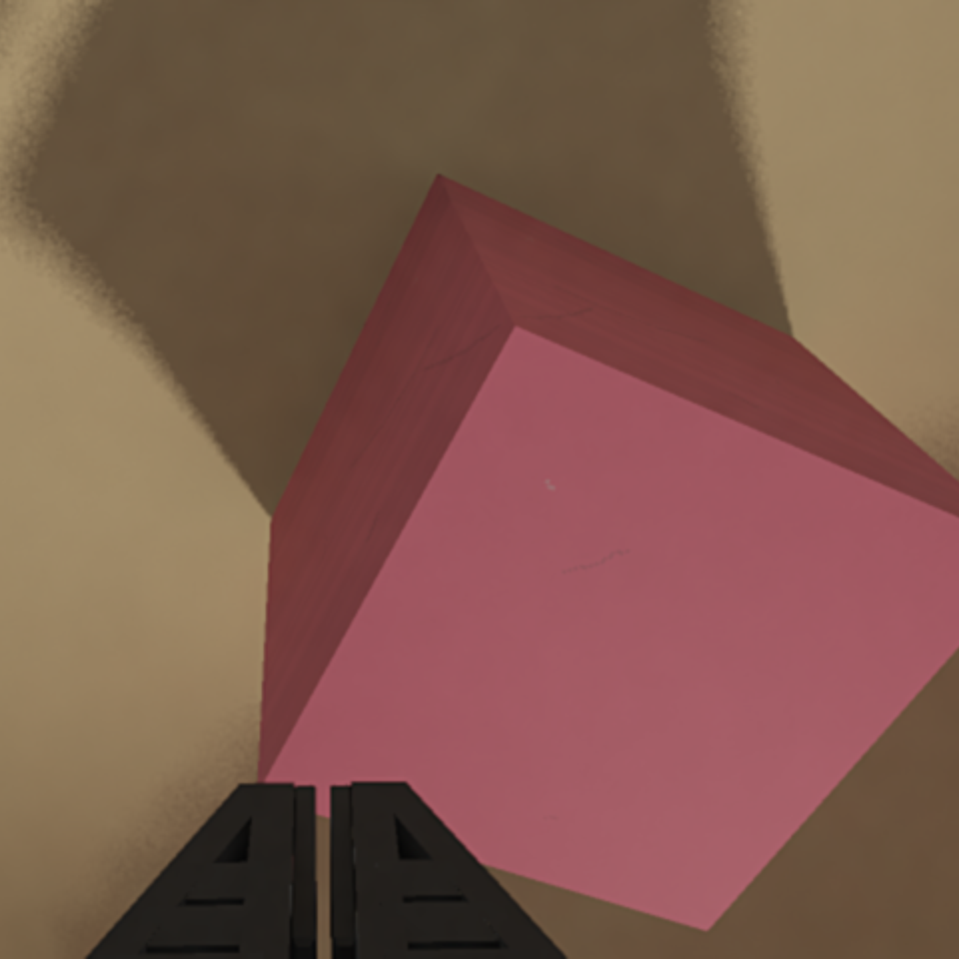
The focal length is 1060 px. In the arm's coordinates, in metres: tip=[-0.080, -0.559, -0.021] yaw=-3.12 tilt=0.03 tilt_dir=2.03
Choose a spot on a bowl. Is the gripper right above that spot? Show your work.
Bowl: at (150, 348)
Where the gripper would land: (320, 719)
Offset right in the image ≈ -0.022 m
Offset up in the image ≈ 0.017 m
Image right, in the arm's axes = (cos(yaw), sin(yaw)) = (cos(-3.12), sin(-3.12)) = (-1.000, -0.022)
Image up, in the arm's axes = (-sin(yaw), cos(yaw)) = (0.022, -1.000)
Move = offset right × image right + offset up × image up = -0.022 × (-1.000, -0.022) + 0.017 × (0.022, -1.000) = (0.022, -0.017) m
Target = tip + move = (-0.080, -0.559) + (0.022, -0.017) = (-0.058, -0.576) m
Distance to move = √(0.022² + (-0.017)²) = 0.028 m
Lined up (within 0.02 m)? 0.028 ≥ 0.02, so no
